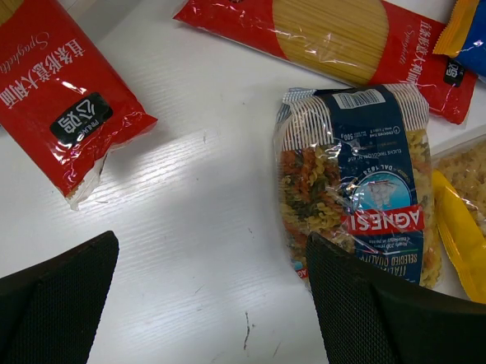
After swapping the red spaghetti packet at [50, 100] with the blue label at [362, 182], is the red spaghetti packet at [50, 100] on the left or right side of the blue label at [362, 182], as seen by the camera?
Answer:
right
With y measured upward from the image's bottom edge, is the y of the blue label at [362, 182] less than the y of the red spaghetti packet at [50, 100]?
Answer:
yes
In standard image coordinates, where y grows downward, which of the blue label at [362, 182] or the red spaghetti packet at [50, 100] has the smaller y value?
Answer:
the red spaghetti packet
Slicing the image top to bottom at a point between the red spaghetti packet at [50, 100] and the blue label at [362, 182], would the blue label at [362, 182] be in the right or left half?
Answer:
right
